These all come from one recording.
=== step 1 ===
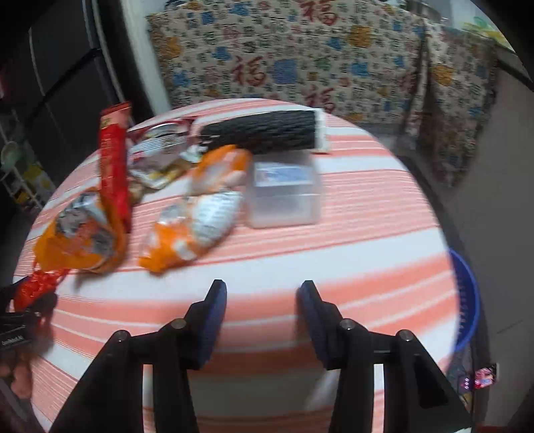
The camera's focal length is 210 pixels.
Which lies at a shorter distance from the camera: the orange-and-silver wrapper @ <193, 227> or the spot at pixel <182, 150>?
The orange-and-silver wrapper @ <193, 227>

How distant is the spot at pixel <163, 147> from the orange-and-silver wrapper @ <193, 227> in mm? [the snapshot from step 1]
Approximately 120mm

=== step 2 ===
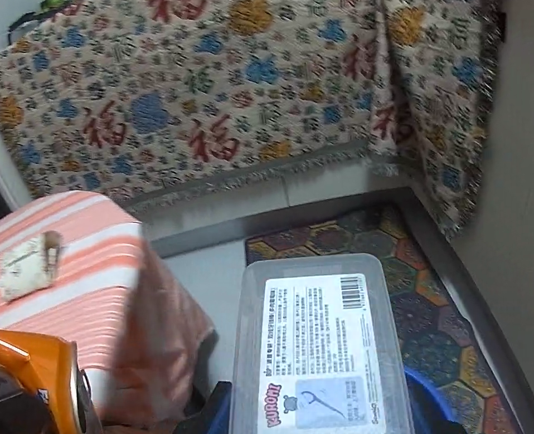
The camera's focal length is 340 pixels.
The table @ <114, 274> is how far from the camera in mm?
Approximately 298mm

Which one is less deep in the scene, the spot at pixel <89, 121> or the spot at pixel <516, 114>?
The spot at pixel <516, 114>

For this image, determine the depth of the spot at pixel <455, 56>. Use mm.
Approximately 463mm

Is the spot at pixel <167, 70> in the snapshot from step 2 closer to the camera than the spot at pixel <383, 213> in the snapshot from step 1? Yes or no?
No

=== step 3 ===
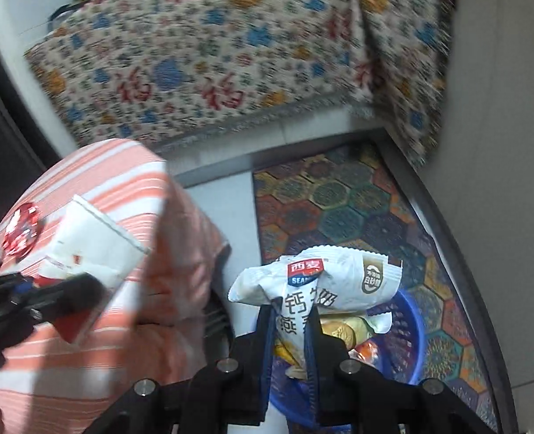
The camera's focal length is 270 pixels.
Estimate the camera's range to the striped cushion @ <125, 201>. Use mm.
Approximately 304mm

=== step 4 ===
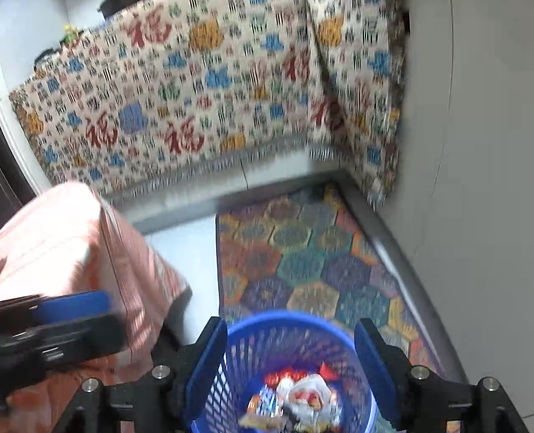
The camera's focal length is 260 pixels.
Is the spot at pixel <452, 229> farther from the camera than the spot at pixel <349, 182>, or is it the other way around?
The spot at pixel <349, 182>

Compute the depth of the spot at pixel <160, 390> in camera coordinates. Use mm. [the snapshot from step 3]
Approximately 66mm

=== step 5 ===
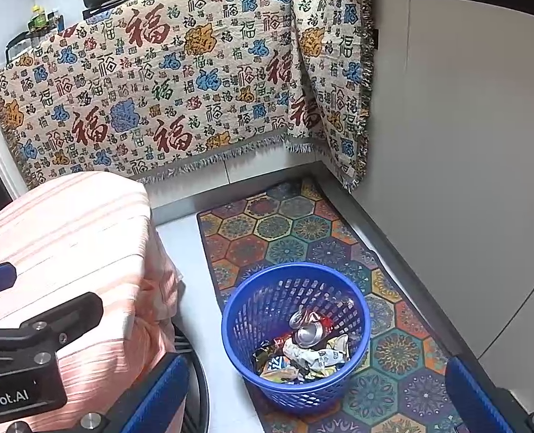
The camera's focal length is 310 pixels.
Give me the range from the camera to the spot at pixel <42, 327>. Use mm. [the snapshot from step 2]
Approximately 261mm

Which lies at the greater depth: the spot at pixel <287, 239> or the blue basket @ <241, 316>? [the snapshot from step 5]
The spot at pixel <287, 239>

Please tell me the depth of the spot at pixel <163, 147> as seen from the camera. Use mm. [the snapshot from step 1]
Approximately 188mm

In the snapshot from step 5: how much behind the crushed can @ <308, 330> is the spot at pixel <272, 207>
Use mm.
Approximately 523mm

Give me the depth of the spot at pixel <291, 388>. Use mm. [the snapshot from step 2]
Approximately 86mm

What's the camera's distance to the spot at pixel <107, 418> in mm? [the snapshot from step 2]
Approximately 208mm

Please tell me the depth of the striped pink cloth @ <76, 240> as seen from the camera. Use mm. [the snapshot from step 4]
Approximately 246mm

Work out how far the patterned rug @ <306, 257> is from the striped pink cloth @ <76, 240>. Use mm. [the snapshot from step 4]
Approximately 619mm

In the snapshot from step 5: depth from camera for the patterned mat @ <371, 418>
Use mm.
Approximately 524mm

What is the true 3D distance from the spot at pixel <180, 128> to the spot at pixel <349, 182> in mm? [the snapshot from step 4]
Approximately 607mm

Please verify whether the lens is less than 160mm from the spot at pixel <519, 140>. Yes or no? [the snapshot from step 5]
No

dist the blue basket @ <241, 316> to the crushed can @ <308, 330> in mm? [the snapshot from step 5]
Approximately 152mm

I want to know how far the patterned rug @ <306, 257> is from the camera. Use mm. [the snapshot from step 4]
Approximately 751mm

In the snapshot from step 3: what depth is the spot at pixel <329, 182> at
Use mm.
Approximately 894mm

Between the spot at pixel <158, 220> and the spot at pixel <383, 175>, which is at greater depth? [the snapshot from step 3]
The spot at pixel <383, 175>

